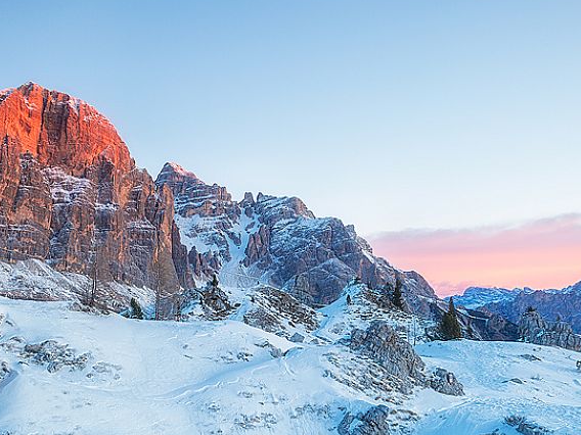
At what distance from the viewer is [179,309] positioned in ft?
200

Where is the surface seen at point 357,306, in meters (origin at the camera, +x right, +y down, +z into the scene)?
(8.28, 11.63, 67.55)

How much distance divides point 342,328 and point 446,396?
22.4 metres

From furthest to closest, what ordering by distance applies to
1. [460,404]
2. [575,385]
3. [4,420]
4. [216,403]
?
[575,385]
[460,404]
[216,403]
[4,420]

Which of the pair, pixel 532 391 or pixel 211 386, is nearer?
pixel 211 386

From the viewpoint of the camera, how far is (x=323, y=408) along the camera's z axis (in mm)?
28830

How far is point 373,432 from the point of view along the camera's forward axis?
87.7ft

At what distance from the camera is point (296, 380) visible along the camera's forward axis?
3097cm

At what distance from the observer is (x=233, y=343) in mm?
36606

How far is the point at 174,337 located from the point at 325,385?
1141 cm

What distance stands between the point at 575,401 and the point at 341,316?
95.9 ft

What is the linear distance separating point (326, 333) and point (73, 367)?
30917 millimetres

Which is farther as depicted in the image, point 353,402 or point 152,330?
point 152,330

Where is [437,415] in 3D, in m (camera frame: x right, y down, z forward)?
(8.21, 11.31, 30.07)

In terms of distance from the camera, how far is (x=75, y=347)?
30.6 metres

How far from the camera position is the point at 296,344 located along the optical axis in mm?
42593

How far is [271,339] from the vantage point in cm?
3955

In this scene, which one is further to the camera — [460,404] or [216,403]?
[460,404]

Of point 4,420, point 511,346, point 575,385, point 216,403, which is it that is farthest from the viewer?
point 511,346

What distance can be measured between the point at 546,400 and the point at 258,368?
19.8 metres

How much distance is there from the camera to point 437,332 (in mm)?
70681

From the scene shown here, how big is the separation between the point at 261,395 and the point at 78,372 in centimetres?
1042

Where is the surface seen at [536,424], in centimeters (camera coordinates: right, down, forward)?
(1116, 959, 2471)
